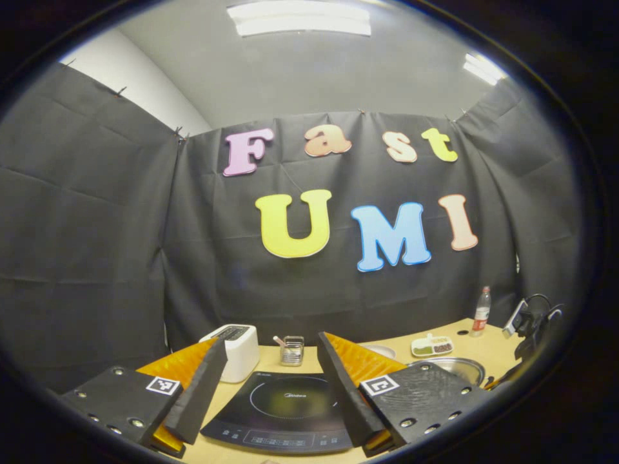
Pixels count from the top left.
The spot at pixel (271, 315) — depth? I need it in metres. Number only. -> 0.87
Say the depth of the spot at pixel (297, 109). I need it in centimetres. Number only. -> 224
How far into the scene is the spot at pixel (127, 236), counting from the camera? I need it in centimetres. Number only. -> 65
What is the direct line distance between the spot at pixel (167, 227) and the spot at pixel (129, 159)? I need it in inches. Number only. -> 19
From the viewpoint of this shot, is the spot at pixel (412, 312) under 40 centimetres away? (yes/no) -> no
